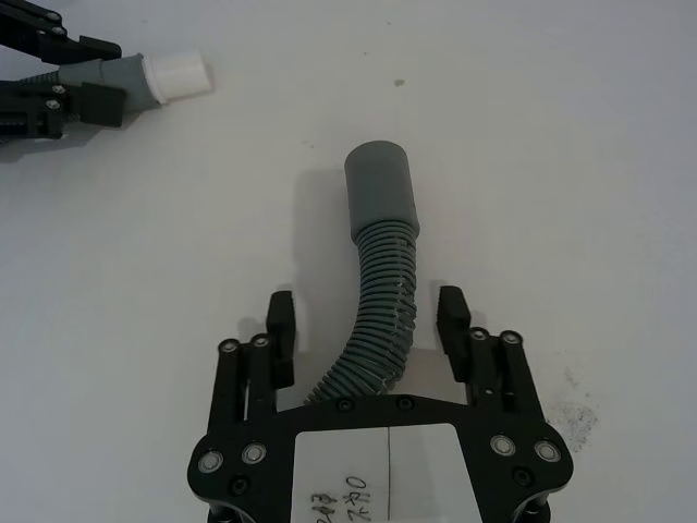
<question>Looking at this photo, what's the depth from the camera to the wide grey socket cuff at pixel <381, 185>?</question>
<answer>6.1 inches</answer>
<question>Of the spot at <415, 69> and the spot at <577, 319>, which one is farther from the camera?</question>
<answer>The spot at <415, 69></answer>
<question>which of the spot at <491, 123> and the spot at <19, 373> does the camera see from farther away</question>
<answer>The spot at <491, 123></answer>
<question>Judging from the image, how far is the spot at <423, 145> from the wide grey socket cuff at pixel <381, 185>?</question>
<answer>1.7 inches</answer>
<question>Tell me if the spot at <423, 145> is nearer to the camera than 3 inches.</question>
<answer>Nope</answer>
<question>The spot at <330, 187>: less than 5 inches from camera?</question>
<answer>Nope</answer>
